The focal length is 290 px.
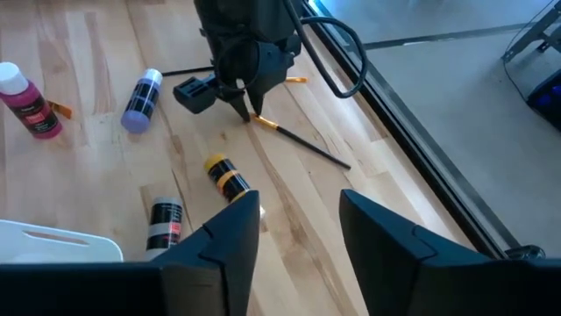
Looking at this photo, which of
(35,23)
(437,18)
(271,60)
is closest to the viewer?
(271,60)

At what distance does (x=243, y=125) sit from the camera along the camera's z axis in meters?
0.438

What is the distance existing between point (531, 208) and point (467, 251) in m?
2.093

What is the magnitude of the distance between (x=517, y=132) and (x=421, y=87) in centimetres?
71.9

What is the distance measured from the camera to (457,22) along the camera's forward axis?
2620 mm

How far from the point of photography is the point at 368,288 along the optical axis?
83 mm

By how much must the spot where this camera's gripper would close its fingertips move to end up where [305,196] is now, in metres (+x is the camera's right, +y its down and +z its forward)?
(0.026, 0.038, 0.288)

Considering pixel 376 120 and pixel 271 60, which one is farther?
pixel 376 120

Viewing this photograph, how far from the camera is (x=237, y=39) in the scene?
0.326 metres

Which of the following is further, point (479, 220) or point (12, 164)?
point (479, 220)

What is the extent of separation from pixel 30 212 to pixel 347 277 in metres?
0.371

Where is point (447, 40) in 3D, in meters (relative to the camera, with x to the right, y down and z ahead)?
(1.429, -0.973, 2.403)

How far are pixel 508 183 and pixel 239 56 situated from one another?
6.416 ft

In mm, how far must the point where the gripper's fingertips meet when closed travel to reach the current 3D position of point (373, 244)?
35

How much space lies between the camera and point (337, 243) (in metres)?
0.370

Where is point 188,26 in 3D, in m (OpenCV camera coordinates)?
(-0.172, -0.242, 0.535)

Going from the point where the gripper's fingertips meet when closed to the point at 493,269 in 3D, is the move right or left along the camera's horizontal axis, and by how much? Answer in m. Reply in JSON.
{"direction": "right", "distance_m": 0.021}

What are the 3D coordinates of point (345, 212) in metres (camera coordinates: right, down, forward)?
(0.023, 0.020, 0.099)

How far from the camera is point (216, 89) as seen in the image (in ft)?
1.182

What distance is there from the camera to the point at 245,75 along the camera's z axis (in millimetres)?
352

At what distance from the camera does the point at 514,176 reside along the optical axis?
1706mm

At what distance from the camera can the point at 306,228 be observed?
1.221 ft

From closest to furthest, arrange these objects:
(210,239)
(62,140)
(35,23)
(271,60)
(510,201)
(210,239) < (271,60) < (62,140) < (35,23) < (510,201)

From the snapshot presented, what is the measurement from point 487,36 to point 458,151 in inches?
62.64

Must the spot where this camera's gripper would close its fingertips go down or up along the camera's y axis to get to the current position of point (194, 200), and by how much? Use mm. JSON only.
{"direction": "down", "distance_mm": 38}

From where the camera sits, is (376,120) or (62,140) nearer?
(62,140)

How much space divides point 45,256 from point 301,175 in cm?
30.9
